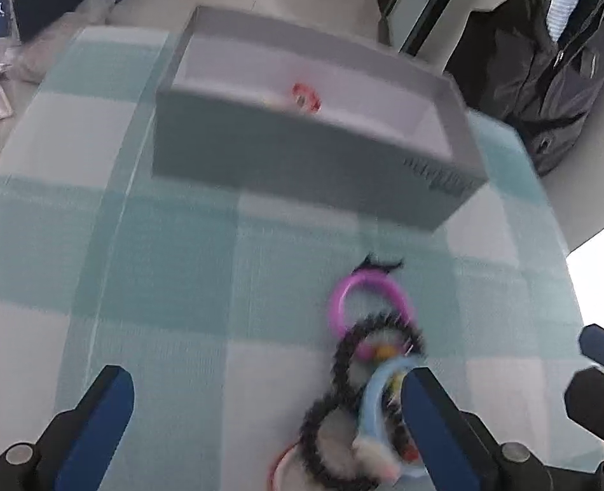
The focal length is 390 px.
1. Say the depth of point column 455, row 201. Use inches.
8.8
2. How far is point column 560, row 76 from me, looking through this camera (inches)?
15.7
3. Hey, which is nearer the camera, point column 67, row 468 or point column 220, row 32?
point column 67, row 468
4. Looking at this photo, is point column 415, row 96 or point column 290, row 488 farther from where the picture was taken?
point column 415, row 96
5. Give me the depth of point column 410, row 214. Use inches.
9.3
